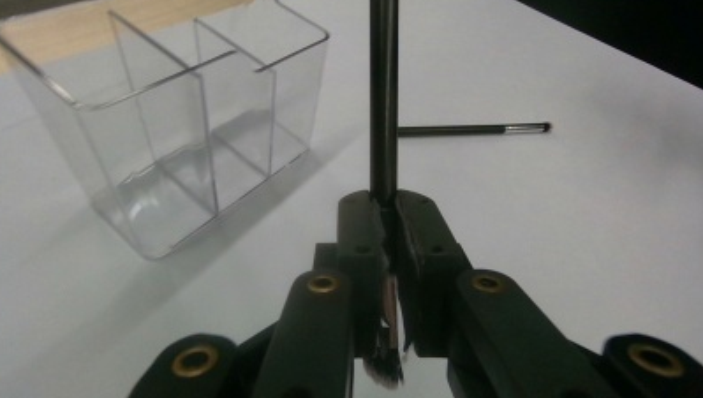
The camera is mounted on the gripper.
Question: In this picture, how far from the camera is point 4,162?
Answer: approximately 21.3 centimetres

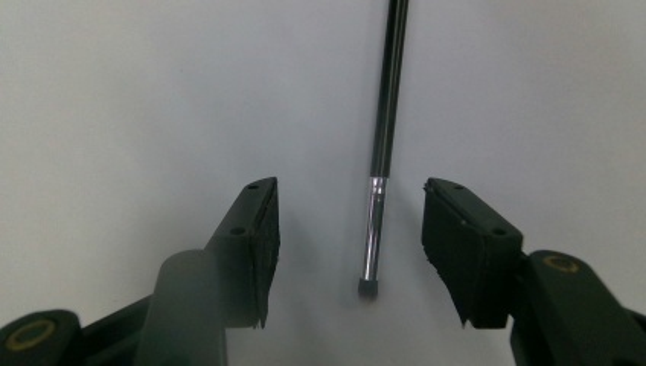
Question: In this picture, how far from the camera is point 389,264?
Answer: approximately 13.6 centimetres

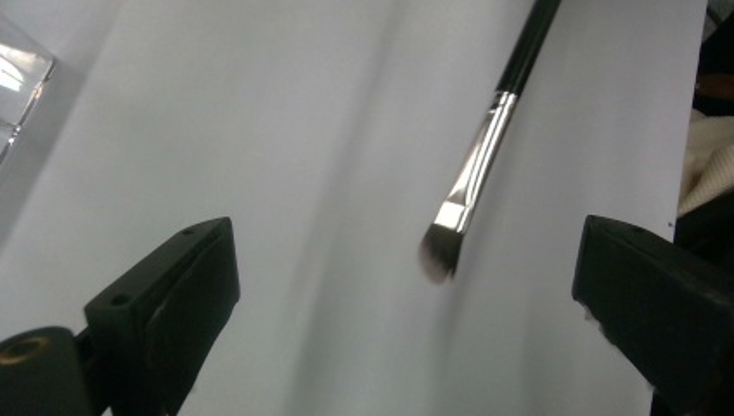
Question: In this picture, how far from the camera is point 231,177?
Answer: approximately 17.9 centimetres

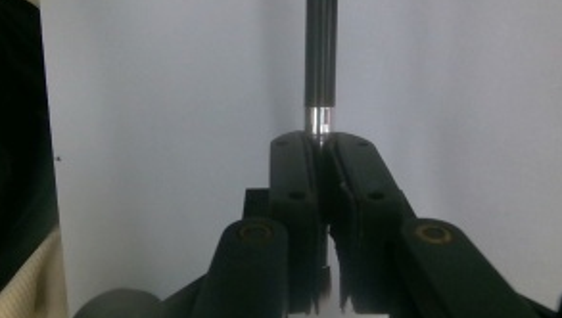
Question: In this picture, how far from the camera is point 194,25?
Answer: approximately 17.3 centimetres

